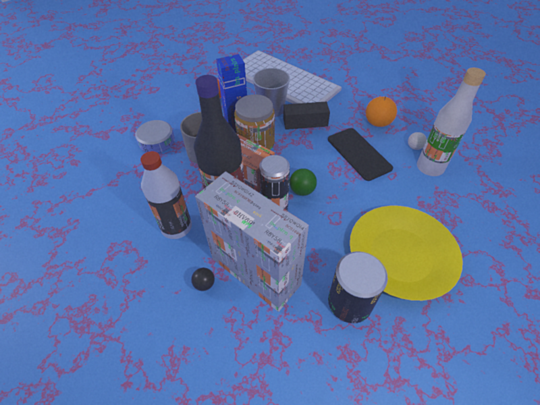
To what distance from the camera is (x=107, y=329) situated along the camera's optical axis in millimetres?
582

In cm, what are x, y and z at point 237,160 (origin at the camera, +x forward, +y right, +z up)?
(58.0, -5.3, 6.7)

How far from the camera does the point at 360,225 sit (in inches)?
26.62

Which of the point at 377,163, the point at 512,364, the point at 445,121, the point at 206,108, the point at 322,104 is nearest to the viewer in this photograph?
the point at 206,108

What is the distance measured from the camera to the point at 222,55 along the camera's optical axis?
109.9cm

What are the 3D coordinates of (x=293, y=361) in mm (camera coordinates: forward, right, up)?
(547, 37, -243)

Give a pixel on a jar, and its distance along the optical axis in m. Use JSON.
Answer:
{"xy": [256, 119], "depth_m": 0.746}

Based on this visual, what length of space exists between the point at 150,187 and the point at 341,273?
1.076 feet

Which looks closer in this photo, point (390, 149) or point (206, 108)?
point (206, 108)

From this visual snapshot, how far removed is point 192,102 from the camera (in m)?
0.953

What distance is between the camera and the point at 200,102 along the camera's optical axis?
1.654 feet

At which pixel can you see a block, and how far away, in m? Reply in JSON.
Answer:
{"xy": [306, 115], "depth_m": 0.852}

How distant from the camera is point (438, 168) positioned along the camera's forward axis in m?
0.759

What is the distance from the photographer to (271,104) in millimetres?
764

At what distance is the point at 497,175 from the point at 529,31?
0.719 m

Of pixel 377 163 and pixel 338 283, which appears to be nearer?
pixel 338 283

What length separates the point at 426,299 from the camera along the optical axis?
581 mm

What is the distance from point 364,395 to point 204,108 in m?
0.472

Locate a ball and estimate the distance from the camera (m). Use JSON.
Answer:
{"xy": [303, 181], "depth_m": 0.707}

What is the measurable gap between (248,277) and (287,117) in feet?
1.400

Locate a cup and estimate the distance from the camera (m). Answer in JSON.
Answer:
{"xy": [273, 82], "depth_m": 0.905}
